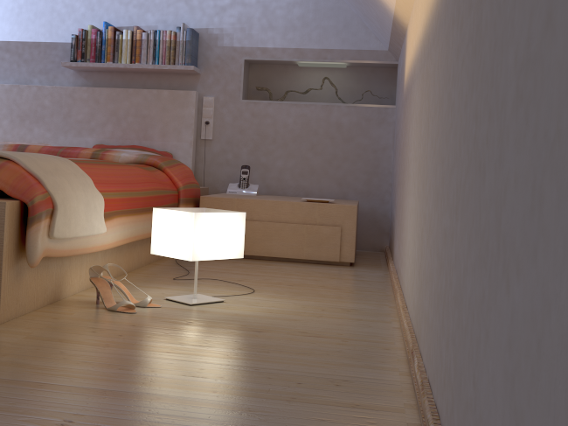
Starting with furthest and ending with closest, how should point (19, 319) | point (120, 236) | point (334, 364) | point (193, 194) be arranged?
1. point (193, 194)
2. point (120, 236)
3. point (19, 319)
4. point (334, 364)

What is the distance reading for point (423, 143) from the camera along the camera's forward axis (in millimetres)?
2305

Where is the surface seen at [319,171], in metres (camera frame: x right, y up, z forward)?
(0.23, 0.28, 5.13)

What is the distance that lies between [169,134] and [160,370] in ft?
11.2

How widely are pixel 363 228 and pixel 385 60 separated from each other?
1.10 metres

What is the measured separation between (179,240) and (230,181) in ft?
8.25

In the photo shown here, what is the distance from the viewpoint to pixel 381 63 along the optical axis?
5.06 metres

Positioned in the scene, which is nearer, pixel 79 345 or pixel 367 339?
pixel 79 345

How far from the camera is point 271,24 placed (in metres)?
5.12

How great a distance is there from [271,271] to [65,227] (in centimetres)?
149

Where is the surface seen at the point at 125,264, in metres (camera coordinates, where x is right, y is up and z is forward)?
(-0.70, -0.23, 3.40)

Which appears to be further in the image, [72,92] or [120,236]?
[72,92]

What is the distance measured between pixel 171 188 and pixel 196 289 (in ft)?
4.11

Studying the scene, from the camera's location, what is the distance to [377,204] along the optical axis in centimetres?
510

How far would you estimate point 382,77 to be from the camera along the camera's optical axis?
5.35 metres

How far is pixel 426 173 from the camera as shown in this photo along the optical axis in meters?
2.14

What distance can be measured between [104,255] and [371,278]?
1.33m

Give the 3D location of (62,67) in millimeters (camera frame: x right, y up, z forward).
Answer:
(-1551, 1015, 5286)

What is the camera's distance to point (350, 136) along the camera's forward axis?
5.10 m

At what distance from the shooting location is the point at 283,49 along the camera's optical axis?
16.8 feet

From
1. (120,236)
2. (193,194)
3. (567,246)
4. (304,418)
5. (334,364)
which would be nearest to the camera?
(567,246)

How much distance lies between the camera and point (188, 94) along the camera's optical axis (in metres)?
5.09
